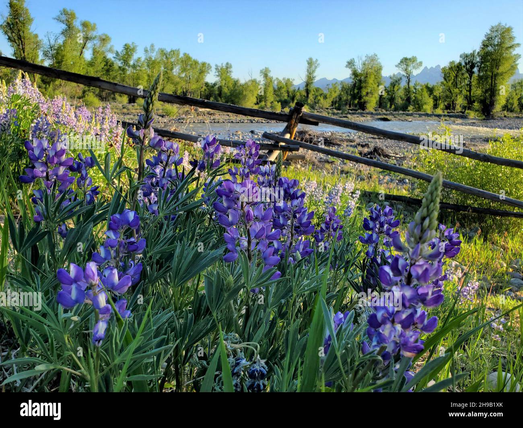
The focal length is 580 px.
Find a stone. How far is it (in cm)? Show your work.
Pixel: (504, 379)
Edge pixels: (486, 379), (519, 385)
Size in the image = √((519 - 486)² + (385 - 379)²) = 34 px
Physical size ≈ 9.0 cm
Depth = focal length · physical size / size in the image = 580 · 9.0 / 34 = 153.5 cm
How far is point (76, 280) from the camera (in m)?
1.380
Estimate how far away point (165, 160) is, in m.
1.572
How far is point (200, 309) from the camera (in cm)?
147.9
